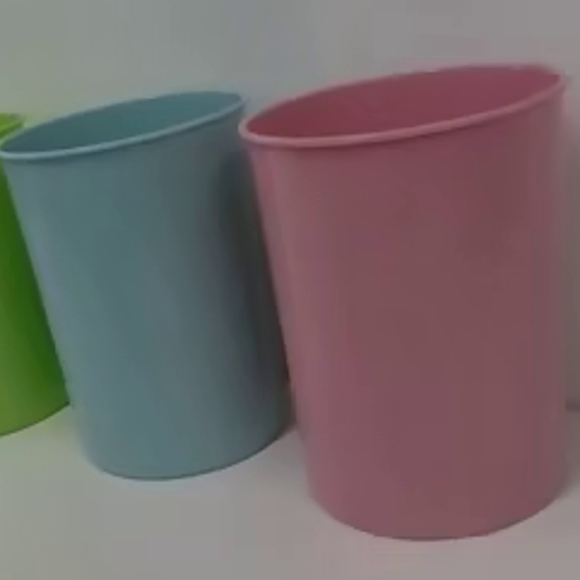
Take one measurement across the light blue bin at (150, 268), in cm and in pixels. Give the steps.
Physical span ≈ 26.7 cm
Edges: (115, 104), (175, 474)
Span in the image = √((175 − 115)² + (474 − 104)²) = 375 px
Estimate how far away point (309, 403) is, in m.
0.531
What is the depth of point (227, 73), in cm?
64.6
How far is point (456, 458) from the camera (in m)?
0.493
